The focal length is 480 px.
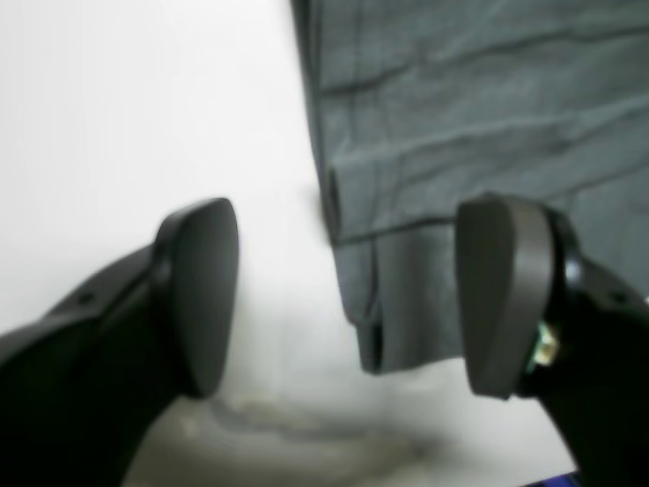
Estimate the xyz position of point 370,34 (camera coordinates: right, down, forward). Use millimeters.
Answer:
(14, -63, 145)

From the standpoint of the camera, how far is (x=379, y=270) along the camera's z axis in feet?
0.579

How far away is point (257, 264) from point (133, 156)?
0.052 metres

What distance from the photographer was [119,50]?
0.139 m

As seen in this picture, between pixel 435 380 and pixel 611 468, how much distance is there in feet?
0.447

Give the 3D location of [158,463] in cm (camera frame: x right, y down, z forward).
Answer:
(-6.9, 9.1, 20.1)

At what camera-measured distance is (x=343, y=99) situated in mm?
151

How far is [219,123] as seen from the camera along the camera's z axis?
0.490 feet

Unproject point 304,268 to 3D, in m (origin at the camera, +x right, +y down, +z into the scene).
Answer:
(-0.007, 0.009, 0.173)

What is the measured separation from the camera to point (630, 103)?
170 mm

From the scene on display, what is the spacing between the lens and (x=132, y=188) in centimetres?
15.3

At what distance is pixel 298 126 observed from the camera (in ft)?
0.500

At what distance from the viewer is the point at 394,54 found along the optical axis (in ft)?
0.487

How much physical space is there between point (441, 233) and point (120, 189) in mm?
109

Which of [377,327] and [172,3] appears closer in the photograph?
[172,3]

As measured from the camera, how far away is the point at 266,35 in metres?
0.142

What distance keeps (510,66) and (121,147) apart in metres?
0.127

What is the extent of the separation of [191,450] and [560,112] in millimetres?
196

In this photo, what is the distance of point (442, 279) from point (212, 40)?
0.114m
